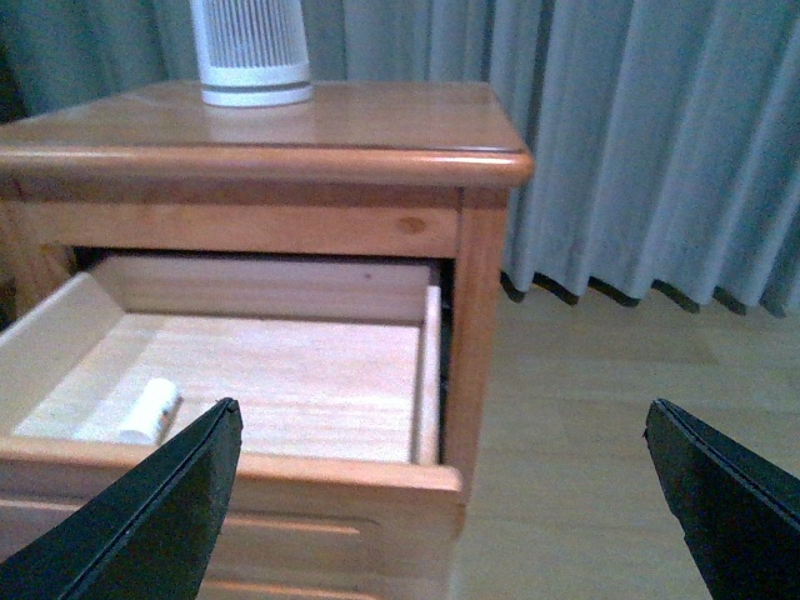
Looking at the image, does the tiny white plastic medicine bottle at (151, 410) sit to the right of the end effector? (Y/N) N
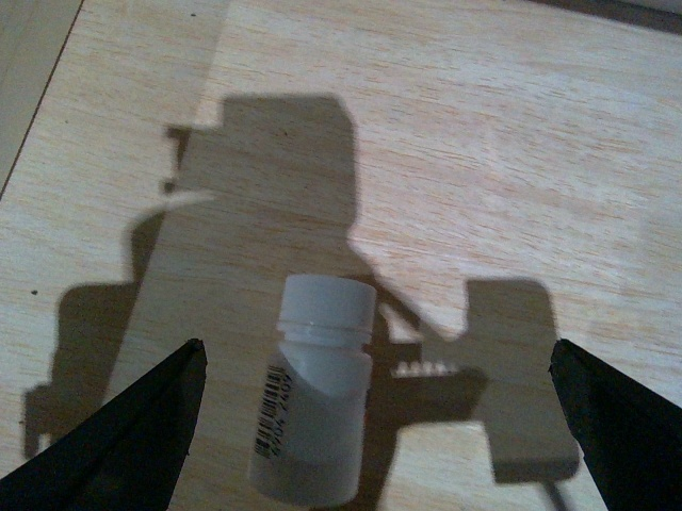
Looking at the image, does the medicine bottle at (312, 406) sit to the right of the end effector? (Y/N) N
